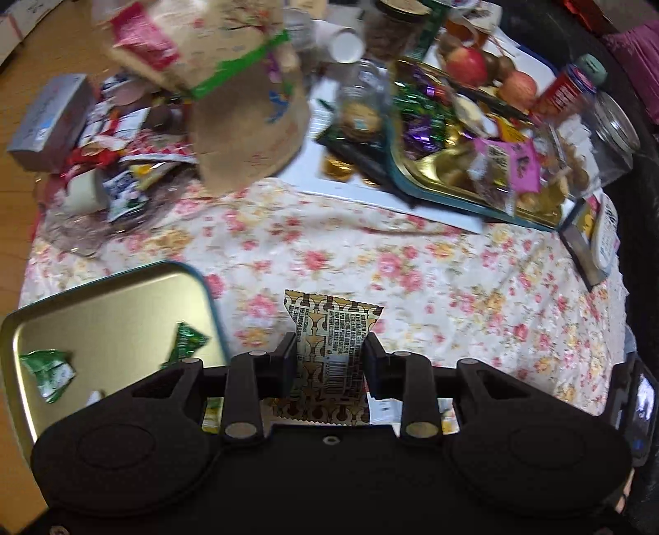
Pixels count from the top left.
measured depth of point (211, 338)	28.0 cm.
nearest pick (point (384, 18), the gold-and-brown patterned snack packet)	The gold-and-brown patterned snack packet.
more distant: point (156, 282) or point (325, 407)	Point (156, 282).
pixel of the brown paper bag	(247, 103)
